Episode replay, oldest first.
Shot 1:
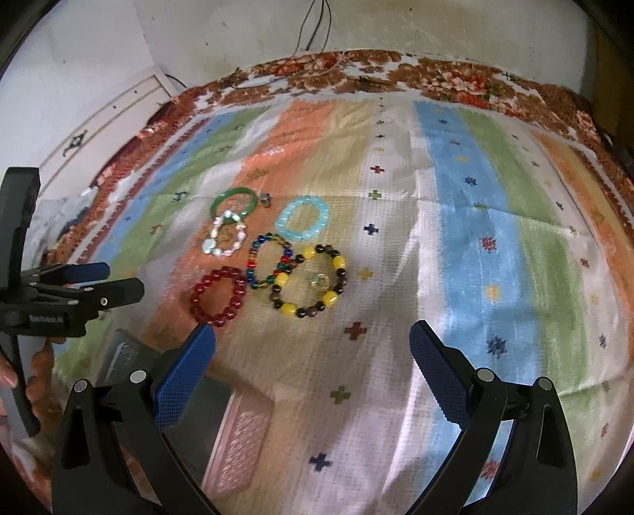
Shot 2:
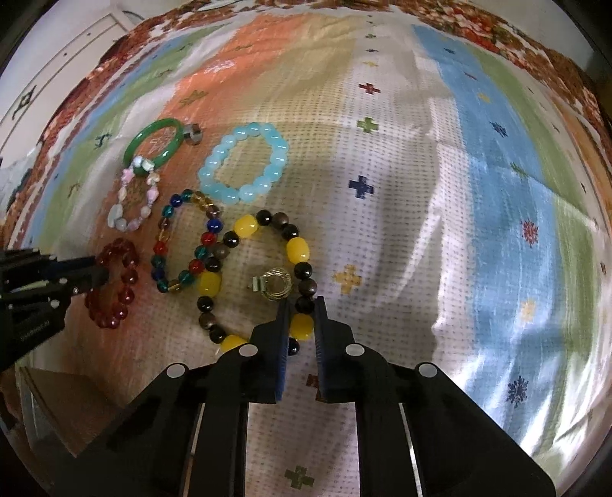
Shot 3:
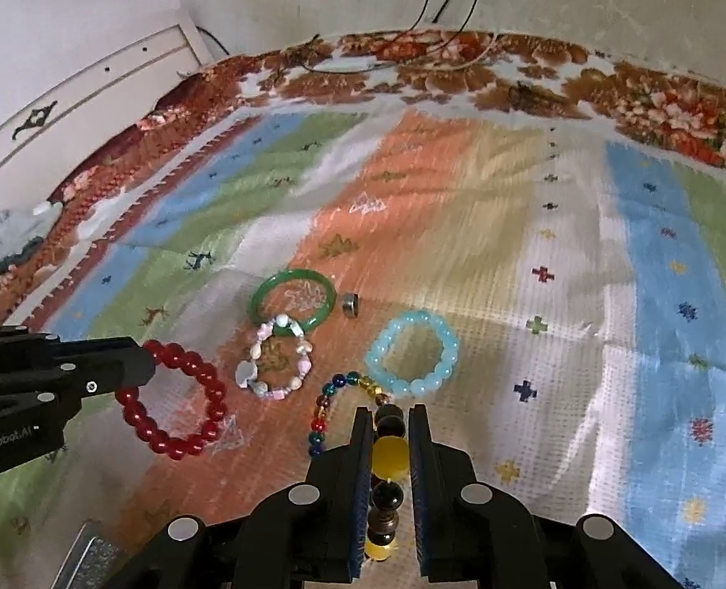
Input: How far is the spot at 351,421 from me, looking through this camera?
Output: 10in.
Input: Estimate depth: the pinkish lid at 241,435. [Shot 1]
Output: 5in.
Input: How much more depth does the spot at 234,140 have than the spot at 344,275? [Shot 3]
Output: 11in.
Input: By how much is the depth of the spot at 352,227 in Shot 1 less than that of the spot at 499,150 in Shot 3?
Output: 8in.
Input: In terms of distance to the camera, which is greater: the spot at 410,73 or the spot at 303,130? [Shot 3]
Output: The spot at 410,73.
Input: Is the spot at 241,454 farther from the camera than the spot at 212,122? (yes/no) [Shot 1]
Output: No.
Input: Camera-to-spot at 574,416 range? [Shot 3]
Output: 9in.
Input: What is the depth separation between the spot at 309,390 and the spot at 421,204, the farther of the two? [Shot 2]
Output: 1in.
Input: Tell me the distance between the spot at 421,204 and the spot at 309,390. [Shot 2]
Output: 5in.
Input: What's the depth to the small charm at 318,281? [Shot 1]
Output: 9in.
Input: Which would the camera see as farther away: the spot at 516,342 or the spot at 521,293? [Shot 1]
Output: The spot at 521,293.
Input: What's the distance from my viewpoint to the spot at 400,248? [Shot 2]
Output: 5in.
